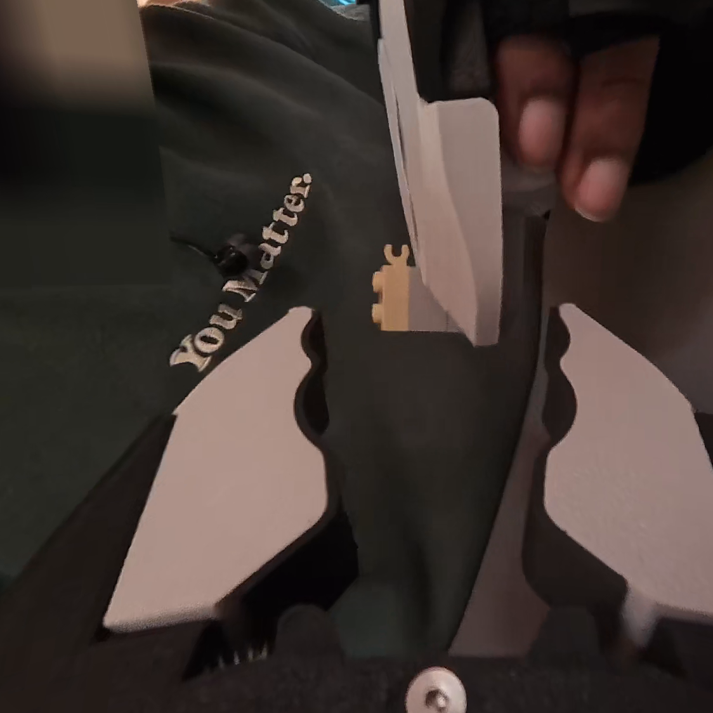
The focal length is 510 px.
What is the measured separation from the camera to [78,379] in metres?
0.244

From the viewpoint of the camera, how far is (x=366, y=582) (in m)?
0.230

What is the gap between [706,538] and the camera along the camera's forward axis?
0.063 meters

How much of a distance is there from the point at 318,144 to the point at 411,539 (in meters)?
0.220

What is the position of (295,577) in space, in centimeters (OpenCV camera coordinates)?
(-0.7, 2.9, 7.1)

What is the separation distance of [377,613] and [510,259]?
17.5 centimetres

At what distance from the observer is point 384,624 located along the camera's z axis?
230 millimetres

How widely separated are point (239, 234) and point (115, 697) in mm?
234

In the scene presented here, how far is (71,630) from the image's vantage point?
0.066 metres

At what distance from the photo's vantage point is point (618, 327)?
20.2 cm

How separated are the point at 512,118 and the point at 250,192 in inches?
8.06

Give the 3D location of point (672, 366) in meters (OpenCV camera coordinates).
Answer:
(0.112, 0.004, 0.165)

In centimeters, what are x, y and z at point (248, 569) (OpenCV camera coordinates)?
(-1.3, 2.7, 6.9)

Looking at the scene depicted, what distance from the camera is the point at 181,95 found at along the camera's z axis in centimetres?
31.2

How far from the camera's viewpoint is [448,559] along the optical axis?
0.775ft

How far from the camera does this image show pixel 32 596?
0.231 ft
